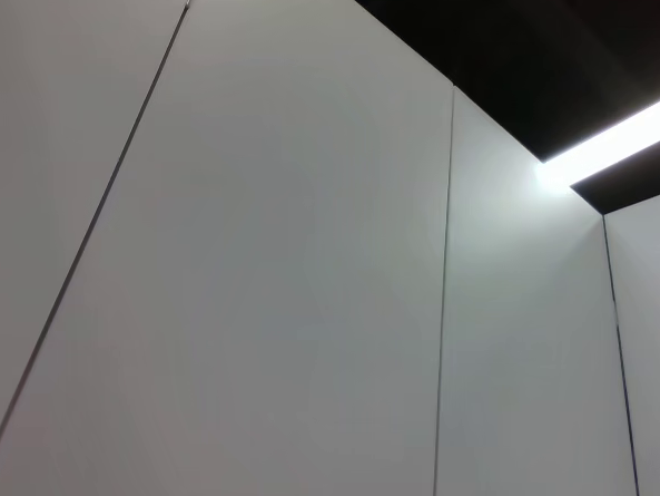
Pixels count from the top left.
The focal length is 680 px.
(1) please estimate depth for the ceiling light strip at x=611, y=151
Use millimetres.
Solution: about 2206 mm
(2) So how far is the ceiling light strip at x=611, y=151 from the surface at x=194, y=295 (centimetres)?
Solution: about 193.6 cm
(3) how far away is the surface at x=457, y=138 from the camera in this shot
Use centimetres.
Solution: about 99.8 cm
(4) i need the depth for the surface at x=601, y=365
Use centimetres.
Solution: about 100.8 cm
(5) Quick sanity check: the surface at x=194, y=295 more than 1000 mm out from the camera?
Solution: no
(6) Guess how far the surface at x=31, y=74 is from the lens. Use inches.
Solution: about 23.1 in
